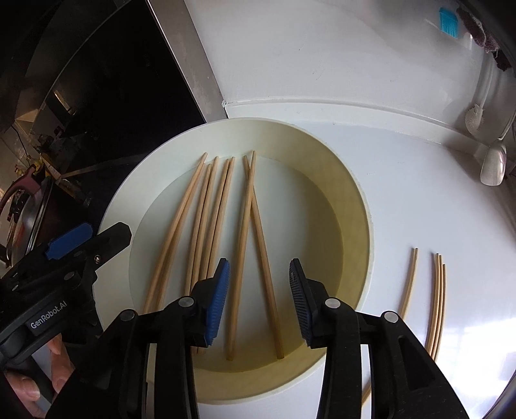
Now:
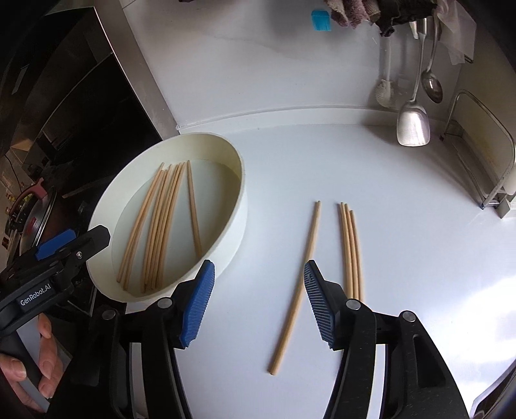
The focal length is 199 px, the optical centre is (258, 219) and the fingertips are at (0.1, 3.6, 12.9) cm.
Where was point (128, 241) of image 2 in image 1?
[160, 252]
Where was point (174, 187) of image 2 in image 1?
[223, 188]
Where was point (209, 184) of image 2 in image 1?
[274, 193]
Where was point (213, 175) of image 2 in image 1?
[278, 181]
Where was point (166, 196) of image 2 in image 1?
[213, 200]
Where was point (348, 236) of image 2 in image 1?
[438, 294]
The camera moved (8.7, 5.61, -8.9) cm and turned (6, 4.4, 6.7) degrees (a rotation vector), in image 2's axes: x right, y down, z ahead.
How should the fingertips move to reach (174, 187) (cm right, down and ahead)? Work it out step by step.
In image 1: (223, 188)
Lens distortion: too large to triangulate
Estimated depth ≈ 31.5 cm
Right of the camera ≈ -14.4 cm
Down from the camera ≈ -5.6 cm
Offset = (right, down, depth) - fingertips = (-14.4, -5.6, 31.5) - (0.1, 3.6, 12.9) = (-14.5, -9.2, 18.6) cm
Between the fingers? no
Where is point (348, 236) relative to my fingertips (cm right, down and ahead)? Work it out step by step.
In image 1: (438, 294)
Lens distortion: too large to triangulate
Estimated depth ≈ 23.7 cm
Right of the camera ≈ 11.5 cm
Down from the camera ≈ 2.2 cm
Offset = (right, down, depth) - fingertips = (11.5, 2.2, 23.7) - (0.1, 3.6, 12.9) = (11.4, -1.4, 10.8) cm
Between the fingers? no
